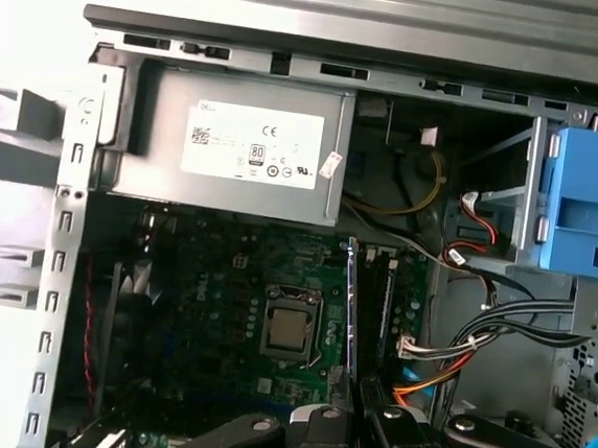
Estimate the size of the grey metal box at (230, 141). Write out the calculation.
Physical size: about 11.7 cm
Endpoints: (141, 128), (342, 158)
Apparent size = sqrt((342 - 141)^2 + (158 - 128)^2) = 203 px
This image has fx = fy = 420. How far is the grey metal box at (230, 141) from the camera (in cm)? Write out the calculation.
Distance = focal length * physical size / apparent size = 420 * 11.7 / 203 = 24.2 cm
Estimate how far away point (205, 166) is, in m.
0.239
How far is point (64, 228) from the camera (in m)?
0.224
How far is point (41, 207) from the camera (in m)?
0.386
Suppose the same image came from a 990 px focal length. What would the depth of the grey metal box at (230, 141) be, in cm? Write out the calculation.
Distance = focal length * physical size / apparent size = 990 * 11.7 / 203 = 57.1 cm
